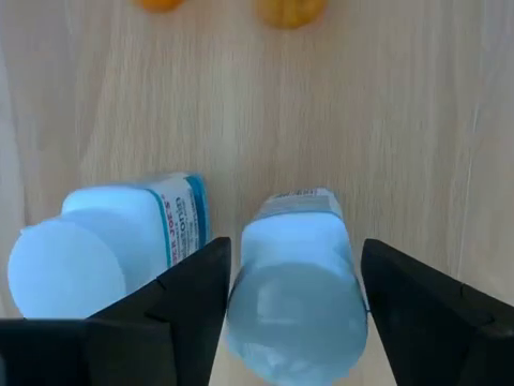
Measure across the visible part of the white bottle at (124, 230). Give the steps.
True size ≈ 8.6 cm
Edge pixels: (10, 291), (204, 188)
Size in the image = √((204 − 10)² + (291 − 188)²) = 220 px
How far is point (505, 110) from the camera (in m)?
0.19
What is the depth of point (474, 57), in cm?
18.9
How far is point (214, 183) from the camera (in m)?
0.17
